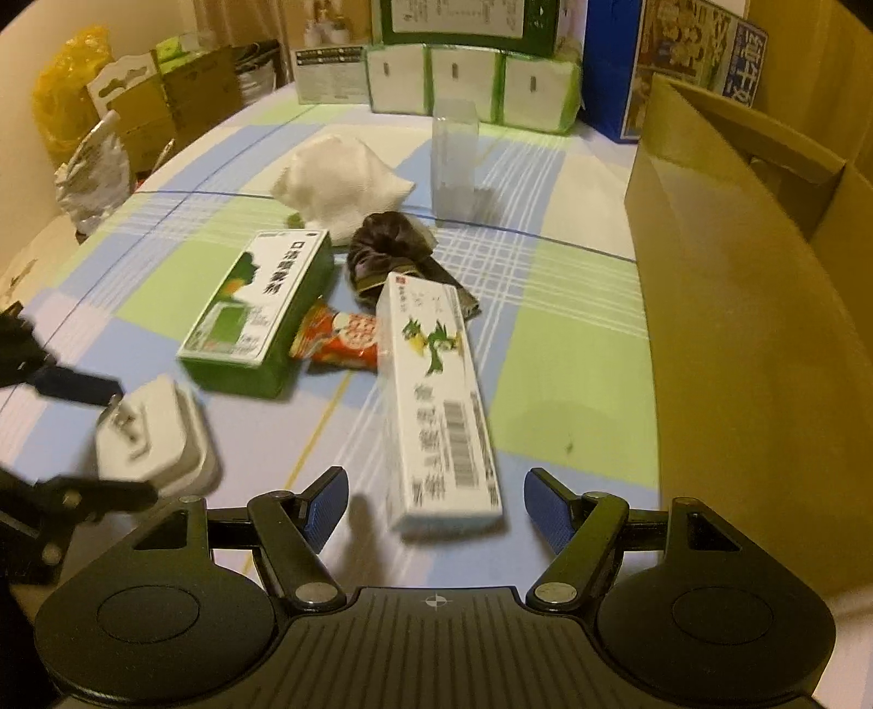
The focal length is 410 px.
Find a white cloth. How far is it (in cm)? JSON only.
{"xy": [339, 180], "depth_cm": 25.5}
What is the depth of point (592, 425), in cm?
19.8
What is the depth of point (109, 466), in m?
0.147
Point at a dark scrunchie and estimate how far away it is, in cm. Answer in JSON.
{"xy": [388, 246], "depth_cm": 23.2}
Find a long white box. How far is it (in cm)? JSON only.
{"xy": [437, 393], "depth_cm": 17.1}
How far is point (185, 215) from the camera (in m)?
0.334
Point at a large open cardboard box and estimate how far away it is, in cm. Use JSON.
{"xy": [737, 273], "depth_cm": 12.1}
